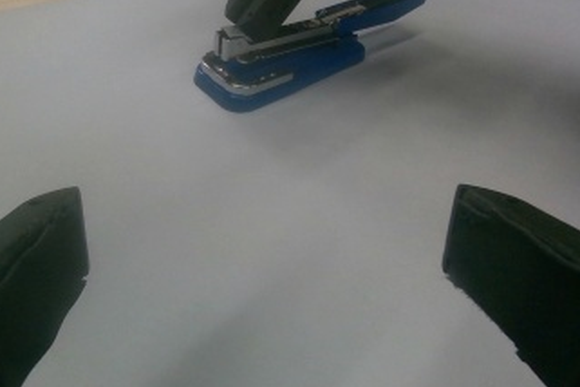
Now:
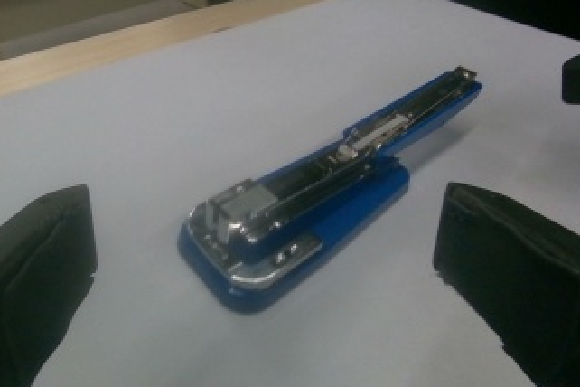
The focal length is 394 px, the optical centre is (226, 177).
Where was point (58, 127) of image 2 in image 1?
[106, 17]
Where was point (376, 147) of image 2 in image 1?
[337, 19]
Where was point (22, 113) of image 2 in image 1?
[78, 8]
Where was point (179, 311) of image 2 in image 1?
[194, 109]
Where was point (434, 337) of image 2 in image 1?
[363, 129]
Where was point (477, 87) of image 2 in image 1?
out of view
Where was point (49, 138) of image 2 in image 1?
[100, 22]
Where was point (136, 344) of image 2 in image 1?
[166, 121]
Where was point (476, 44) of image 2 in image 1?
out of view
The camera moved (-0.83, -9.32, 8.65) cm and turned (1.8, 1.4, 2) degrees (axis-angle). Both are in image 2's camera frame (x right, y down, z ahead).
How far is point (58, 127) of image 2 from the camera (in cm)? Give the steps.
In image 1: (106, 17)
Lens distortion: small
Corrected for the turn = (106, 17) rotated by (-1.8, -1.4, -2) degrees = (92, 34)
Disparity in y = 34 - 127 = -93 px
Pixels from centre = 34 - 177 = -143 px
Depth = (focal length * move down - pixels from centre * move ahead) / disparity = (394 * (-9.32) - (-143) * 8.65) / (-93) = (-3672.08 - (-1236.95)) / (-93) = -2435.13 / (-93) = 26.2 cm
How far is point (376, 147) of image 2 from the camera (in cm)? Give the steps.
In image 1: (337, 19)
Lens distortion: small
Corrected for the turn = (337, 19) rotated by (-1.8, -1.4, -2) degrees = (320, 31)
Disparity in y = 31 - 147 = -116 px
Pixels from centre = 31 - 177 = -146 px
Depth = (focal length * move down - pixels from centre * move ahead) / disparity = (394 * (-9.32) - (-146) * 8.65) / (-116) = (-3672.08 - (-1262.9)) / (-116) = -2409.18 / (-116) = 20.8 cm
